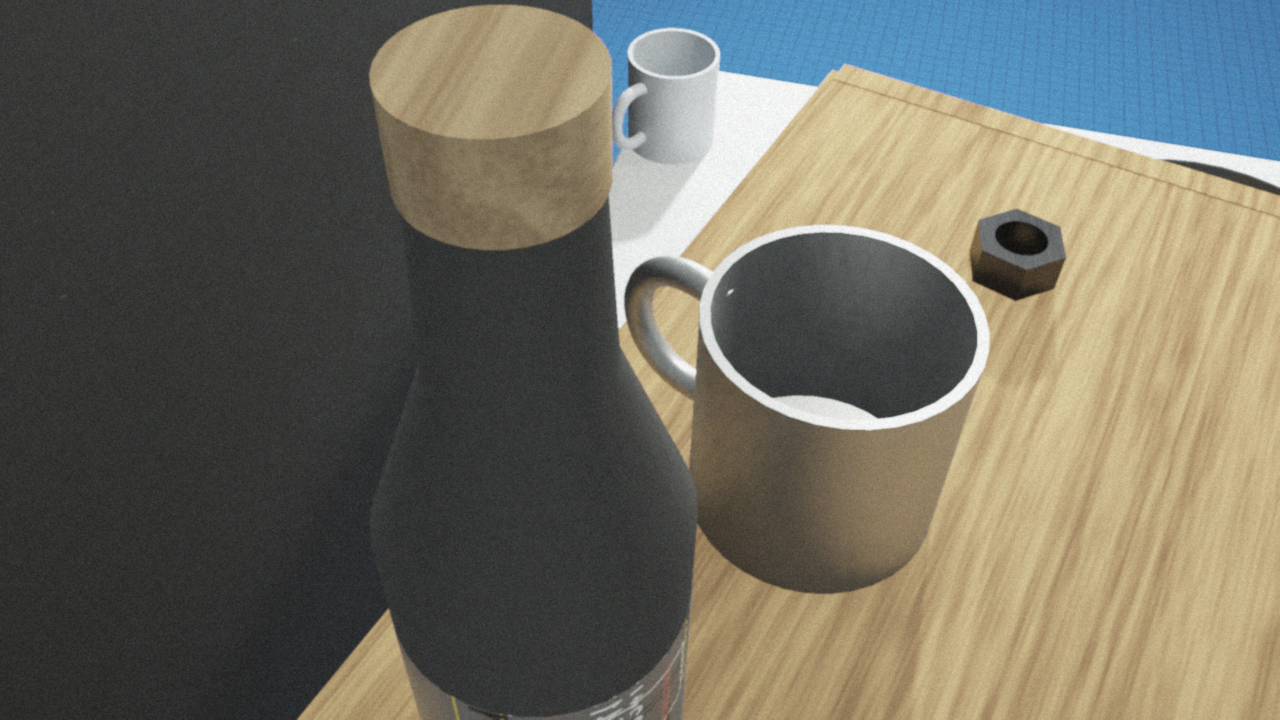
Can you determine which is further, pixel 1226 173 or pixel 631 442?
pixel 1226 173

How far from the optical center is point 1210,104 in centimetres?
218.7

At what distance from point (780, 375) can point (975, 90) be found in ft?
6.501

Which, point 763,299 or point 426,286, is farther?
point 763,299

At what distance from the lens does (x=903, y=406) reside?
1.266 ft

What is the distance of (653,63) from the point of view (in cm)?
100.8

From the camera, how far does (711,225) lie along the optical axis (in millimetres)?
478

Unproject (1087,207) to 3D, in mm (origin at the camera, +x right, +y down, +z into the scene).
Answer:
(191, -65, 488)

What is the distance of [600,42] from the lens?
146mm

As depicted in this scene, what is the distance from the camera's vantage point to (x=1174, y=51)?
2314 millimetres

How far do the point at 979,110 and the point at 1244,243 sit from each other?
13.0 centimetres

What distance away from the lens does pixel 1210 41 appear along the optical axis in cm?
234.1

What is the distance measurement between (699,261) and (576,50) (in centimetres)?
31.9

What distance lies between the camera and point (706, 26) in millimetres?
2362

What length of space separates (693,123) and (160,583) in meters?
0.587

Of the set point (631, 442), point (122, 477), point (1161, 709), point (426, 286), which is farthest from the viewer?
point (122, 477)

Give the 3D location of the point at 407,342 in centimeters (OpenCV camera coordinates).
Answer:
(-16.7, -1.3, 81.9)
